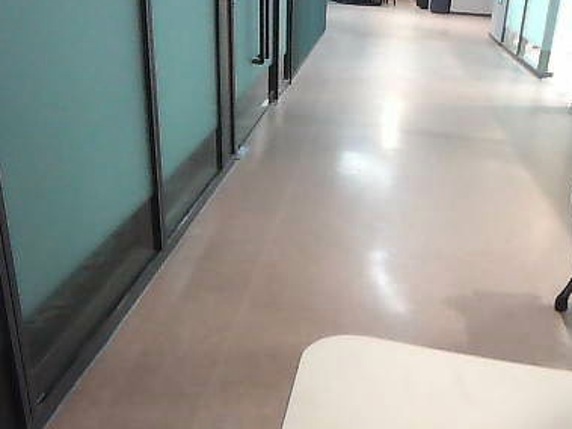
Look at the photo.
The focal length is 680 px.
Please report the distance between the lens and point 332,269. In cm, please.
The camera is 223.4 cm from point 332,269.
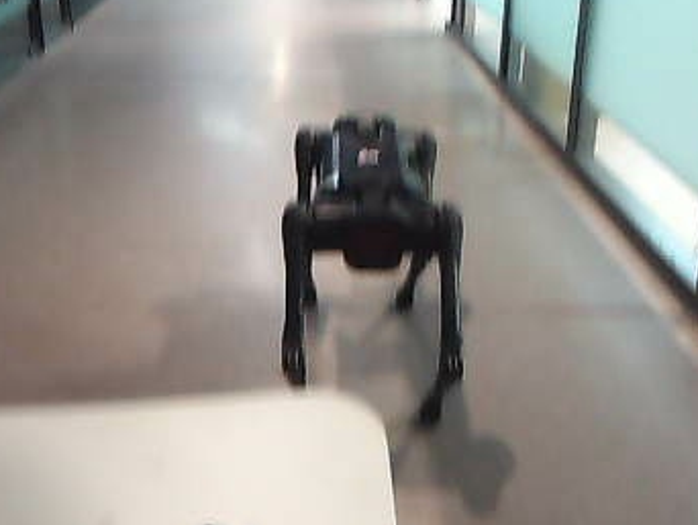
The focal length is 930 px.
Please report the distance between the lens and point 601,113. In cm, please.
The camera is 270.9 cm from point 601,113.
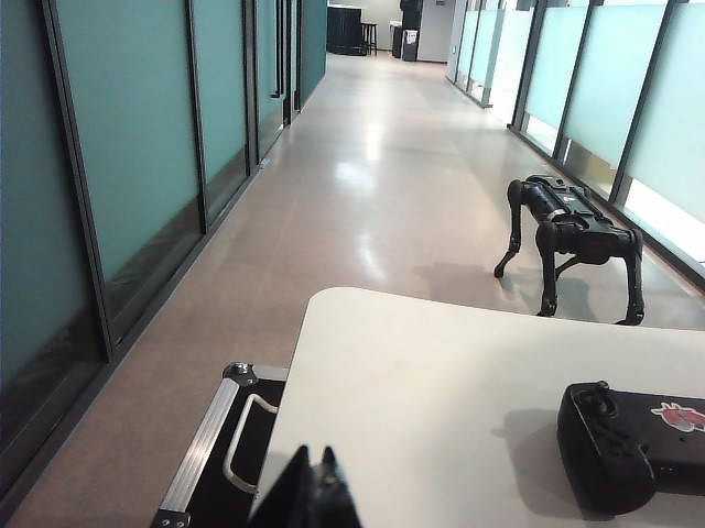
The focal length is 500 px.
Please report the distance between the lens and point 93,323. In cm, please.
The camera is 130.6 cm from point 93,323.
